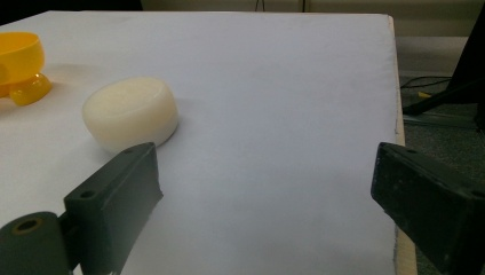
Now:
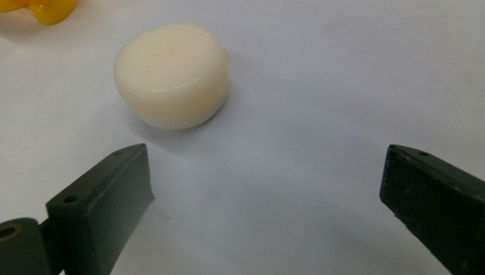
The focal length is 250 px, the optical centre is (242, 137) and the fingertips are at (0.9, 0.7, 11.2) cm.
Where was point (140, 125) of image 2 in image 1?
[104, 155]
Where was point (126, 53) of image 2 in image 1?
[92, 98]
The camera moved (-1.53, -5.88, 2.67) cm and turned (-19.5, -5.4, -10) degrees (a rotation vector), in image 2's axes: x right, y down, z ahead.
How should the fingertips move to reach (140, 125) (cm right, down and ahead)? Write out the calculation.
Same point in image 1: (104, 155)
Lens distortion: small
Corrected for the turn = (104, 155) rotated by (19.5, 5.4, 10) degrees = (134, 47)
Shift in y = 47 - 125 = -78 px
Pixels from centre = 47 - 137 = -90 px
Depth = (focal length * move down - pixels from centre * move ahead) / shift = (250 * (-5.88) - (-90) * 2.67) / (-78) = (-1470 - (-240.3)) / (-78) = -1229.7 / (-78) = 15.8 cm
Right of the camera = (x - centre x) * depth / focal length = (140 - 242) * 15.8 / 250 = -6.4 cm
Down from the camera = (y - centre y) * depth / focal length = (125 - 137) * 15.8 / 250 = -0.8 cm
Offset = (right, down, depth) - fingertips = (-6.4, -0.8, 15.8) - (0.9, 0.7, 11.2) = (-7.3, -1.5, 4.6) cm
Between the fingers? no
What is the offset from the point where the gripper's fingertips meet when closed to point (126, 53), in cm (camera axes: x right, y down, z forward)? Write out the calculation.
Same point in image 1: (92, 98)
Lens distortion: small
Corrected for the turn = (92, 98) rotated by (19.5, 5.4, 10) degrees = (122, -20)
Shift in y = -20 - 53 = -73 px
Pixels from centre = -20 - 137 = -157 px
Depth = (focal length * move down - pixels from centre * move ahead) / shift = (250 * (-5.88) - (-157) * 2.67) / (-73) = (-1470 - (-419.19)) / (-73) = -1050.81 / (-73) = 14.4 cm
Right of the camera = (x - centre x) * depth / focal length = (126 - 242) * 14.4 / 250 = -6.7 cm
Down from the camera = (y - centre y) * depth / focal length = (53 - 137) * 14.4 / 250 = -4.8 cm
Offset = (right, down, depth) - fingertips = (-6.7, -4.8, 14.4) - (0.9, 0.7, 11.2) = (-7.6, -5.5, 3.2) cm
Between the fingers? no
